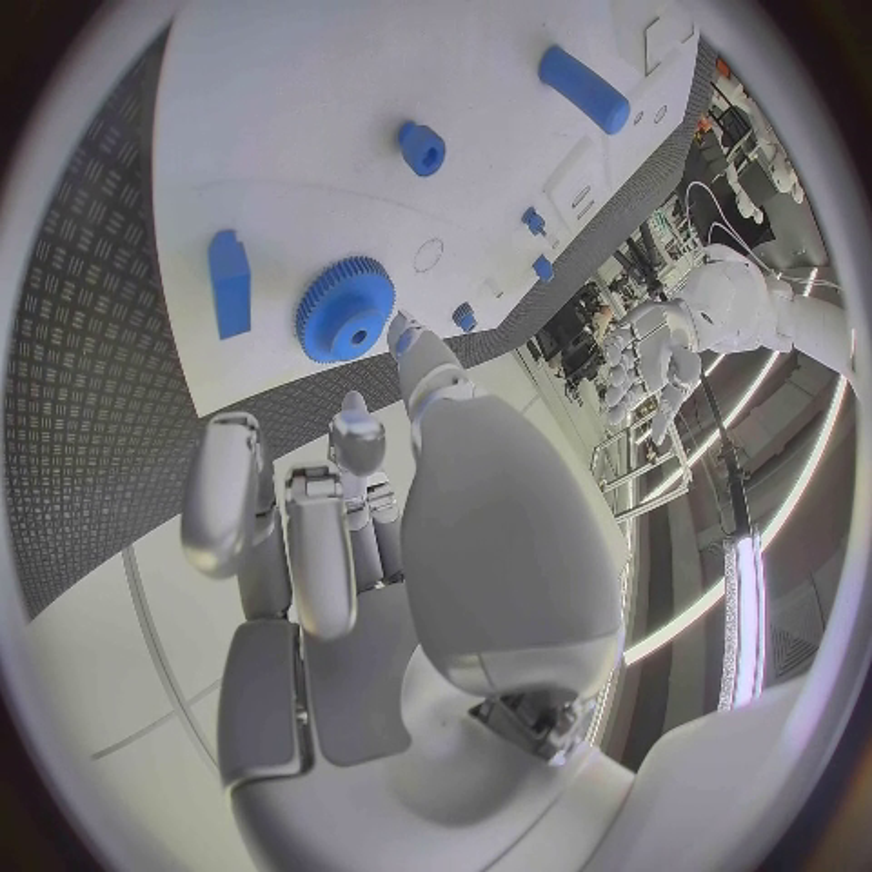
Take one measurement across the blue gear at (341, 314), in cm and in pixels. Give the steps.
Real size ≈ 5.7 cm
Edge pixels: (318, 362), (370, 258)
Apparent size = √((370 - 318)² + (362 - 258)²) = 116 px
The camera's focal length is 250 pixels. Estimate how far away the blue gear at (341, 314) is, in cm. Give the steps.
Depth = focal length · real size / apparent size = 250 · 5.7 / 116 = 12.3 cm
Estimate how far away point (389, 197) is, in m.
0.097
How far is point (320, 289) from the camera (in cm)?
10.9
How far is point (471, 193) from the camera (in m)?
0.122
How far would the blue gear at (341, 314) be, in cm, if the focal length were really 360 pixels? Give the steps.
Depth = focal length · real size / apparent size = 360 · 5.7 / 116 = 17.7 cm
